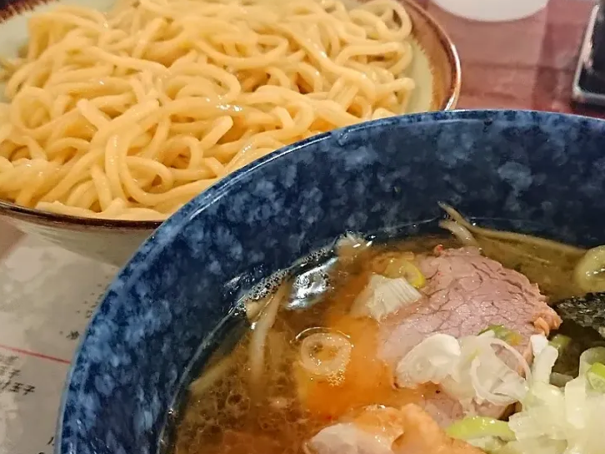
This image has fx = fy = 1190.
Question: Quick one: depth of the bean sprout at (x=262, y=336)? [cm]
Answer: roughly 32.3 cm

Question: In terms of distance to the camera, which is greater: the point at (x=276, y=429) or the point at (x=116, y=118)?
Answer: the point at (x=116, y=118)

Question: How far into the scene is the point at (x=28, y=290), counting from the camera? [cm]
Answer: roughly 36.7 cm

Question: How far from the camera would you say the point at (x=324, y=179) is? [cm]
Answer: roughly 31.6 cm

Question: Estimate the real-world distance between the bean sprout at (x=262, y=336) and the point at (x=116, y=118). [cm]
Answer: roughly 12.2 cm

